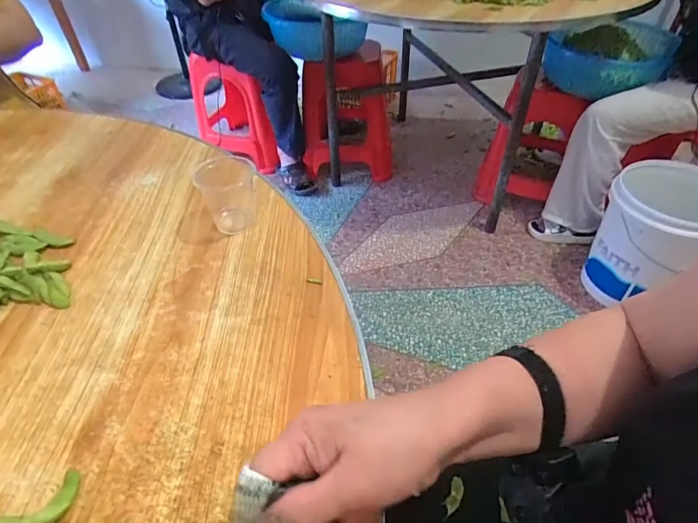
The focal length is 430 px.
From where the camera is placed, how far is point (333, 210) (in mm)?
1618

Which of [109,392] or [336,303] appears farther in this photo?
[336,303]

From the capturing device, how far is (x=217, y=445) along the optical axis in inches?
12.27

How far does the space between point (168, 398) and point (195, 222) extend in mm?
216

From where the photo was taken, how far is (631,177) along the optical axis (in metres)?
1.168

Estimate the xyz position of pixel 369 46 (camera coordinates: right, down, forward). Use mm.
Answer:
(79, -807, 1622)

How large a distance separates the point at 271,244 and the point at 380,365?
775mm

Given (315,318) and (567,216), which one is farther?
(567,216)

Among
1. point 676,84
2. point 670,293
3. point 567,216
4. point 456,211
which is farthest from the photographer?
point 456,211

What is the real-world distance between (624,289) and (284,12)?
130.5 cm

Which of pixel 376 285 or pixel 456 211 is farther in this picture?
pixel 456 211

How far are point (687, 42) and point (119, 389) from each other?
54.90 inches

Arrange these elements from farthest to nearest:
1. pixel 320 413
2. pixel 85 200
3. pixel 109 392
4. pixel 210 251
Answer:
pixel 85 200, pixel 210 251, pixel 109 392, pixel 320 413

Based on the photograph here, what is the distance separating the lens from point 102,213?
50.1cm

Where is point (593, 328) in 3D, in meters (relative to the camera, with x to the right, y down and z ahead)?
(0.193, 0.053, 0.339)

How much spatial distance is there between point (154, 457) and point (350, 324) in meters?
0.180

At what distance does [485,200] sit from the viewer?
5.358 ft

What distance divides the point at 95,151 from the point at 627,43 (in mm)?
1524

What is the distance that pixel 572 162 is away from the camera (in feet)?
4.383

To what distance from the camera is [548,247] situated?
1.454 meters

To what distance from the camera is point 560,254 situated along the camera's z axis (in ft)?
4.697

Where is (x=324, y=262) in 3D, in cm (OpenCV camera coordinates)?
(-2.5, 0.1, 43.8)

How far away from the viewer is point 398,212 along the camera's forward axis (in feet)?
5.289
